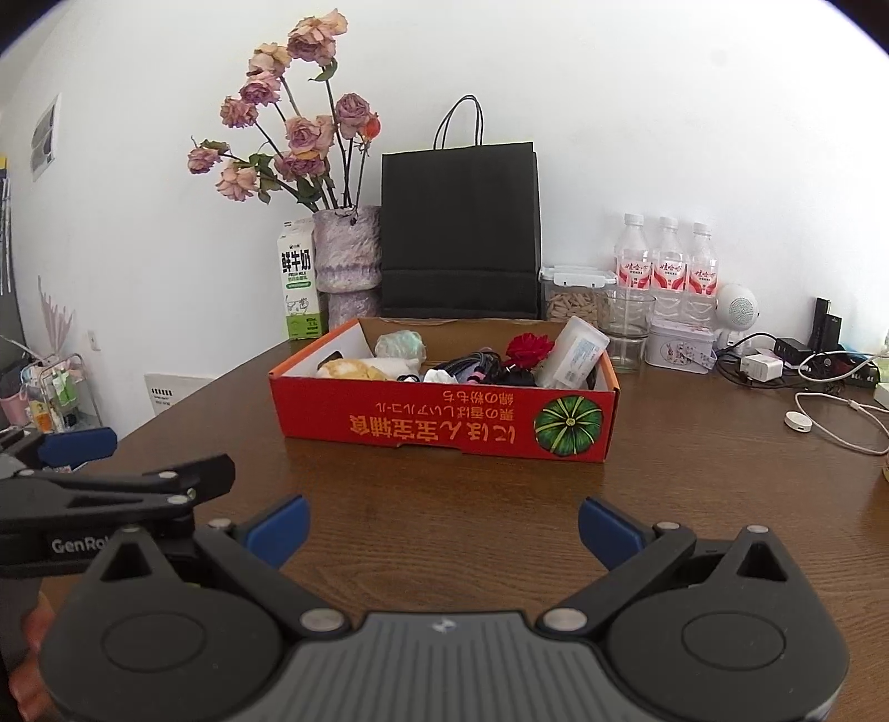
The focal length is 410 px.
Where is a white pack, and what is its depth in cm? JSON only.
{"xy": [575, 352], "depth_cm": 39.5}
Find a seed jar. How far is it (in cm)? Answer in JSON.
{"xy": [572, 294], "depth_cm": 58.5}
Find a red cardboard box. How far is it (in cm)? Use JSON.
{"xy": [444, 425], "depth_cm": 36.4}
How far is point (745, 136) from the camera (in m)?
0.466
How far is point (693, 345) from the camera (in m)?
0.530
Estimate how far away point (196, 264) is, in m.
0.896
